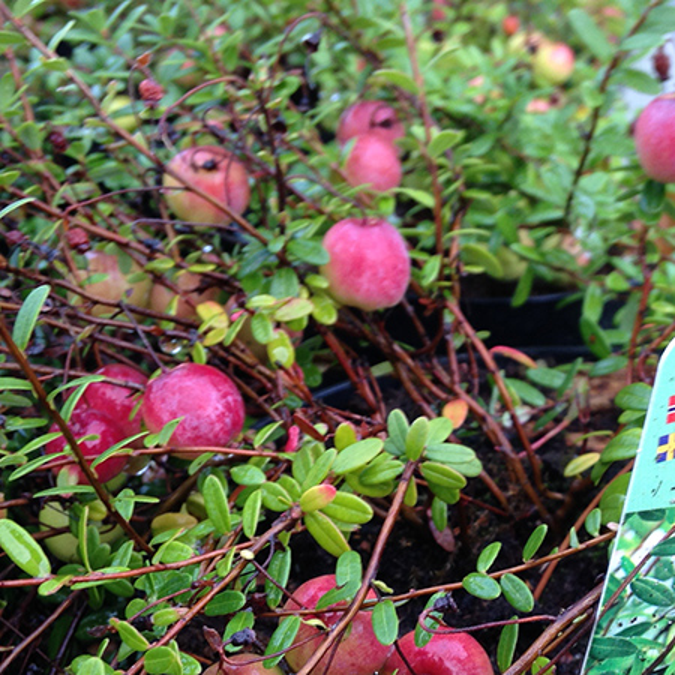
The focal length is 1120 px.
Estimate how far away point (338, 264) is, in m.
0.225
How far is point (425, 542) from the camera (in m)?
0.225
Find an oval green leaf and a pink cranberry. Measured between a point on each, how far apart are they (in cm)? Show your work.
Oval green leaf: at (216, 504), depth ≈ 17.1 cm
Pink cranberry: at (194, 405), depth ≈ 19.0 cm
Difference across the image ≈ 1.5 cm
Depth difference = 19.0 − 17.1 = 1.9 cm
Distance = √(difference across the image² + depth difference²) = √(1.5² + 1.9²) = 2.4 cm
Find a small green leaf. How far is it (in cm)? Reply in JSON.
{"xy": [29, 315], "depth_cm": 16.8}
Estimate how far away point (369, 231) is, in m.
0.226
